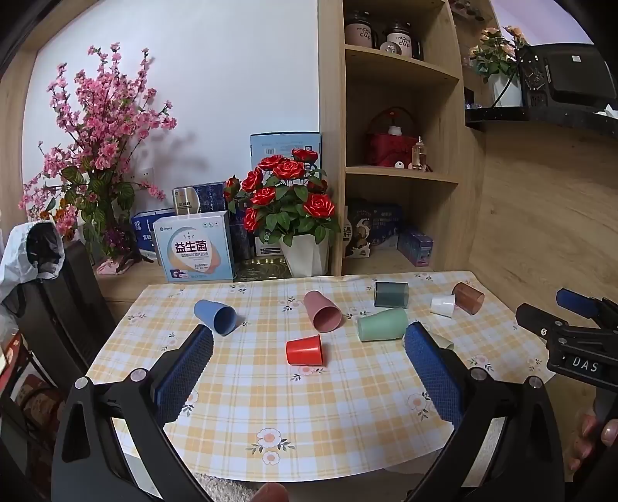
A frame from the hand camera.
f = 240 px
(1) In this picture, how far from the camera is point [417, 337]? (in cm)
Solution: 9.8 cm
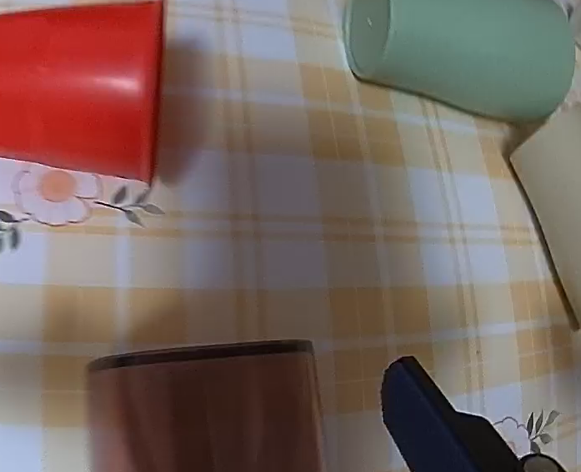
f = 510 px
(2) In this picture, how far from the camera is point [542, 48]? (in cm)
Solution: 20.7 cm
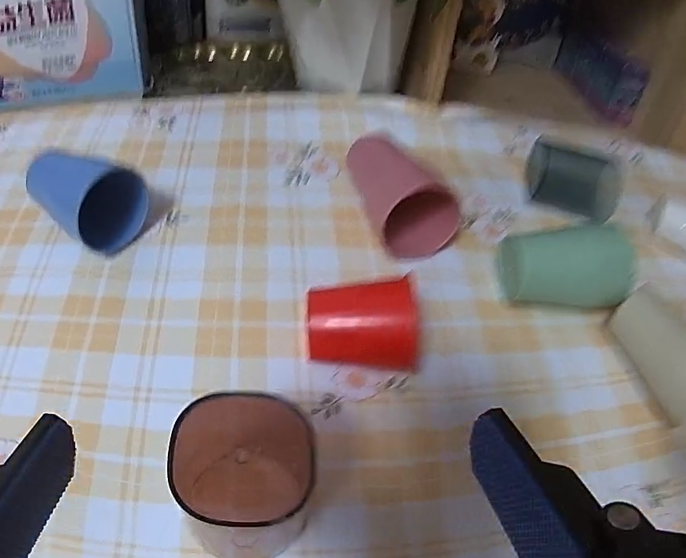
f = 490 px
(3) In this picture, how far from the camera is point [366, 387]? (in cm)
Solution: 31.3 cm
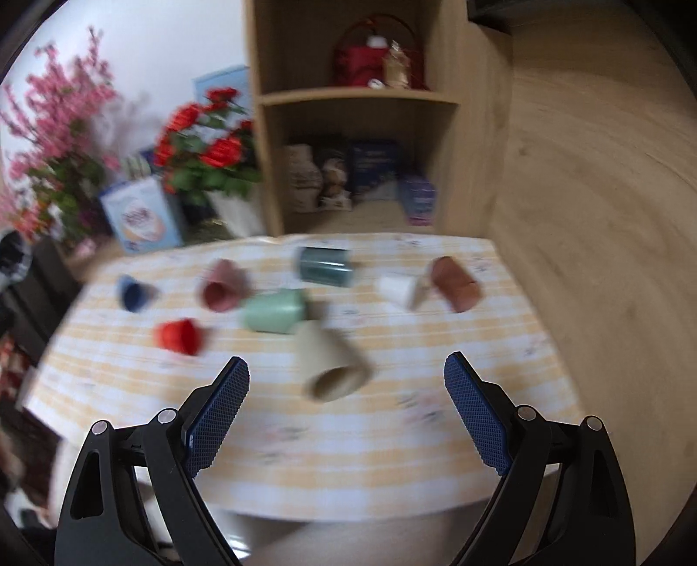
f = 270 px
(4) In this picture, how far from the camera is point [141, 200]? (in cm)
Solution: 60.4 cm
